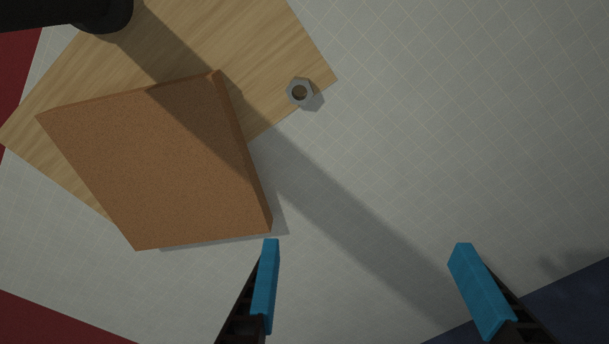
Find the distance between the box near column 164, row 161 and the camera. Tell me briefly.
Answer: That's 397 mm.
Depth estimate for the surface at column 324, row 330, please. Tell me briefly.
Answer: I'd say 674 mm.
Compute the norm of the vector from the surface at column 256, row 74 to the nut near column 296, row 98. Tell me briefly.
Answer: Close to 60 mm.
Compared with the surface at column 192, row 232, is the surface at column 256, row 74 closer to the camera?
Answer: Yep
